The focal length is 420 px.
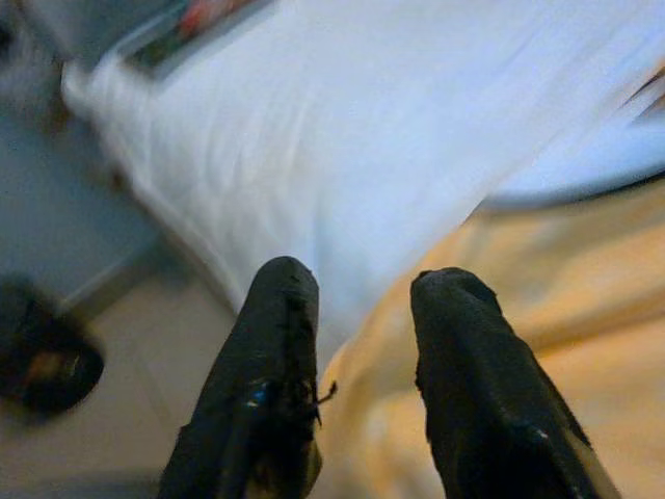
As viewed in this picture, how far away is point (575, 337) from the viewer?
0.482ft

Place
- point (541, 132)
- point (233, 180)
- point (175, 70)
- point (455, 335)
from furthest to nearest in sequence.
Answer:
point (175, 70) > point (233, 180) > point (541, 132) > point (455, 335)

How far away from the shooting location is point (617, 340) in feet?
0.462

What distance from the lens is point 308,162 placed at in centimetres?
30.4

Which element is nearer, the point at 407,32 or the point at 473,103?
the point at 473,103

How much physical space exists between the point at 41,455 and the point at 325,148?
1.015 meters

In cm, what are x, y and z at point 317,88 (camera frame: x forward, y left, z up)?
(34.8, 1.3, 13.1)

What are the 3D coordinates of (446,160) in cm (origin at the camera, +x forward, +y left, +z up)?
(24.8, -6.7, 5.1)

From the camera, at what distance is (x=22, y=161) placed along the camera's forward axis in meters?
0.865

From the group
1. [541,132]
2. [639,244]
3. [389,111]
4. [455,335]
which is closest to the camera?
[455,335]

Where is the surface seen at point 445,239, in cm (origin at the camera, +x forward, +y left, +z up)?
(17.2, -4.6, 0.3)

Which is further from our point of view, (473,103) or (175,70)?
(175,70)

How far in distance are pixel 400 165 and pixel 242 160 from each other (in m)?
0.154

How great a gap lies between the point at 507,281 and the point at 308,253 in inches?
5.98

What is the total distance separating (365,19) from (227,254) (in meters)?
0.255

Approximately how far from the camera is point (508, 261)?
0.517 feet

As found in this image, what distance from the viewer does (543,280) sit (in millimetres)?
153

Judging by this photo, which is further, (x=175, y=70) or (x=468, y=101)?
(x=175, y=70)

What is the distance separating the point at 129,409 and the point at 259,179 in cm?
79.8

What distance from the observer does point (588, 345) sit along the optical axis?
14.5 cm

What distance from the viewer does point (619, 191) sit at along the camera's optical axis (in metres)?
0.148

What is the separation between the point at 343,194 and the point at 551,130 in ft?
0.411

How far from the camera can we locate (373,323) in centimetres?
17.9
